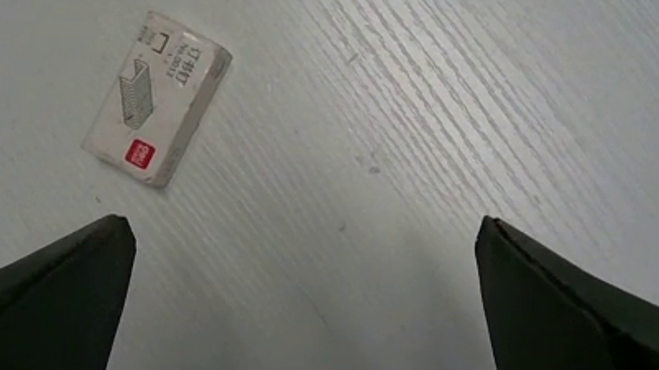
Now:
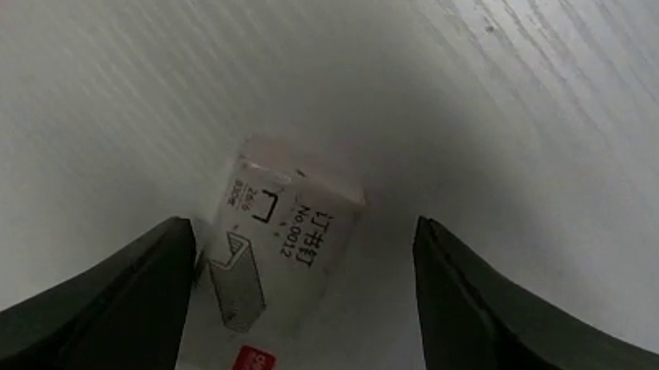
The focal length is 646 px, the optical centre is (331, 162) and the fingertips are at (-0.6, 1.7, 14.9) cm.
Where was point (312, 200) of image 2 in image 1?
[190, 40]
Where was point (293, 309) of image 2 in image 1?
[176, 115]
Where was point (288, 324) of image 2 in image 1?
[169, 126]
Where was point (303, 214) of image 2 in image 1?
[183, 49]
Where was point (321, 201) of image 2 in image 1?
[195, 40]
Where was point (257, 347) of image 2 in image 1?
[144, 140]
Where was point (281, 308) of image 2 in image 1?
[165, 112]
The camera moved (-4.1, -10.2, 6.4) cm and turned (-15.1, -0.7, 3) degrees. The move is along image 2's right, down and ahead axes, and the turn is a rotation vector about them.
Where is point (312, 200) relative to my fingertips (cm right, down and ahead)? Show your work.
In image 1: (190, 40)
Lens distortion: small
Corrected for the turn = (190, 40) rotated by (15.1, 0.7, -3) degrees = (175, -141)
Parallax in y = -141 - 200 = -341 px
Pixels from centre = -141 - 162 = -303 px
Depth = (focal length × move down - pixels from centre × move ahead) / parallax = (646 × (-10.2) - (-303) × 6.4) / (-341) = (-6589.2 - (-1939.2)) / (-341) = -4650 / (-341) = 13.6 cm
Right of the camera = (x - centre x) × depth / focal length = (312 - 331) × 13.6 / 646 = -0.4 cm
Down from the camera = (y - centre y) × depth / focal length = (200 - 162) × 13.6 / 646 = 0.8 cm
From the fingertips = (right, down, depth) - fingertips = (-0.4, 0.8, 13.6) - (-0.6, 1.7, 14.9) = (0.2, -0.9, -1.3) cm
If I closed now, would that point be between the fingertips? maybe
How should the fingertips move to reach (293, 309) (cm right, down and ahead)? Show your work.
In image 1: (176, 115)
Lens distortion: small
Corrected for the turn = (176, 115) rotated by (15.1, 0.7, -3) degrees = (169, -55)
Parallax in y = -55 - 309 = -364 px
Pixels from centre = -55 - 162 = -217 px
Depth = (focal length × move down - pixels from centre × move ahead) / parallax = (646 × (-10.2) - (-217) × 6.4) / (-364) = (-6589.2 - (-1388.8)) / (-364) = -5200.4 / (-364) = 14.3 cm
Right of the camera = (x - centre x) × depth / focal length = (293 - 331) × 14.3 / 646 = -0.8 cm
Down from the camera = (y - centre y) × depth / focal length = (309 - 162) × 14.3 / 646 = 3.3 cm
From the fingertips = (right, down, depth) - fingertips = (-0.8, 3.3, 14.3) - (-0.6, 1.7, 14.9) = (-0.2, 1.6, -0.6) cm
If I closed now, would that point be between the fingertips? yes
